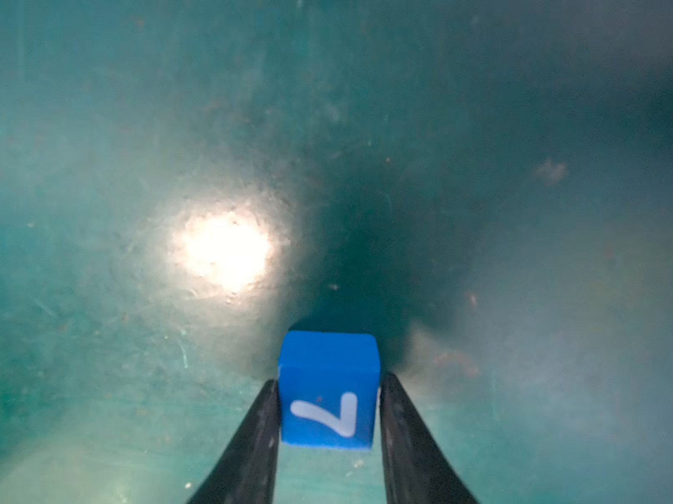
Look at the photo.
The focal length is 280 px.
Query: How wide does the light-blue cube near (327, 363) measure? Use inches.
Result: 1in
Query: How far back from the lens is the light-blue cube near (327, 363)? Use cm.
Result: 8cm
